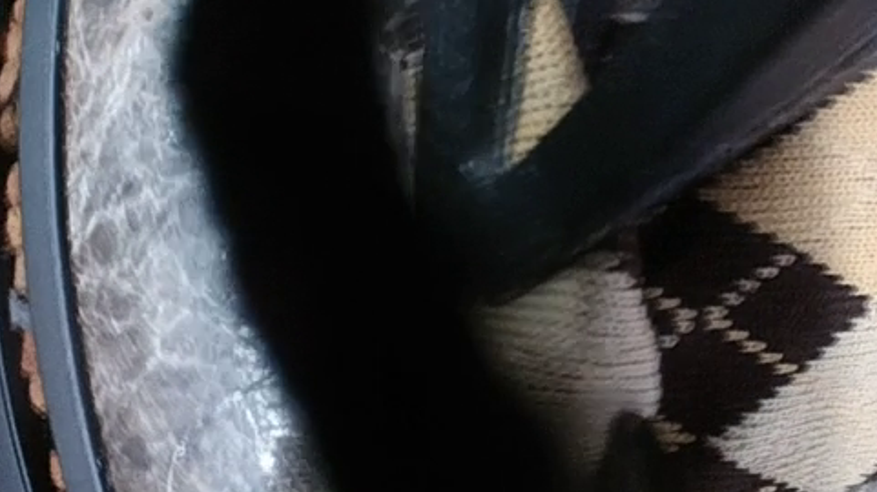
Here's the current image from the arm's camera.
In the photo, the black edge rail located at (42, 166) is found to the left of the gripper.
